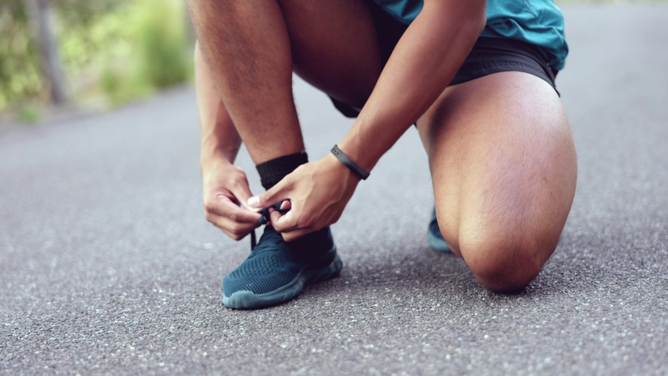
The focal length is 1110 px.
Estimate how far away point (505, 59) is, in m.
1.870
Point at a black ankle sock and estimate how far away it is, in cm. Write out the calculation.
Position in the image: (279, 168)
Edge pixels: (260, 178), (306, 154)
Apparent size = sqrt((306 - 260)^2 + (178 - 154)^2) = 52 px
Real size: about 8.6 cm
Distance = focal length * real size / apparent size = 1110 * 8.6 / 52 = 183.6 cm
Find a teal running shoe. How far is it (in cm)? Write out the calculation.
Position in the image: (279, 269)
Edge pixels: (222, 295), (334, 246)
Apparent size = sqrt((334 - 222)^2 + (295 - 246)^2) = 122 px
Real size: about 20.5 cm
Distance = focal length * real size / apparent size = 1110 * 20.5 / 122 = 186.5 cm
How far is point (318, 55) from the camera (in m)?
1.936
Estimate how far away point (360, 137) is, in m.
1.712
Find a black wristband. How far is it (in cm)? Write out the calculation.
Position in the image: (349, 163)
Edge pixels: (332, 148), (366, 178)
Apparent size = sqrt((366 - 332)^2 + (178 - 148)^2) = 45 px
Real size: about 7.1 cm
Distance = focal length * real size / apparent size = 1110 * 7.1 / 45 = 175.1 cm
